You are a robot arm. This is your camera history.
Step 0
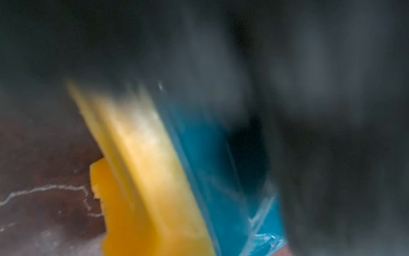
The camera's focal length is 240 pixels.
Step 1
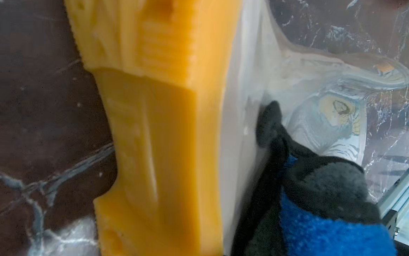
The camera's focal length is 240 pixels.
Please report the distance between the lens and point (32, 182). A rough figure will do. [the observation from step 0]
4 inches
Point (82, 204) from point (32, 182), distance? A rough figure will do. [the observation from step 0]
1 inch
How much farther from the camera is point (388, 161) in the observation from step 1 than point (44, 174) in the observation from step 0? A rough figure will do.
14 inches
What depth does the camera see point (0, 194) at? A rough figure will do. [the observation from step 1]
3 inches
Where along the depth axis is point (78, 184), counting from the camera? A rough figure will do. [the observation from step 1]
4 inches
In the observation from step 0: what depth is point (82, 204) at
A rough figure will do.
4 inches
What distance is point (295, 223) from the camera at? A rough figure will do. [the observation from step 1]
4 inches
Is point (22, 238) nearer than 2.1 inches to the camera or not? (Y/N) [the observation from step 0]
N
